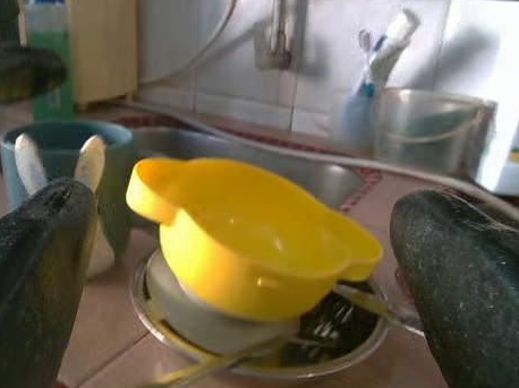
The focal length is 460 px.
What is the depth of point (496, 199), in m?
0.486
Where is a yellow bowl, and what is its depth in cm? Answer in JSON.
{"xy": [249, 242], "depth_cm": 27.7}
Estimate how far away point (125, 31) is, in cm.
78.0
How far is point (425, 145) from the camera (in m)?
0.503
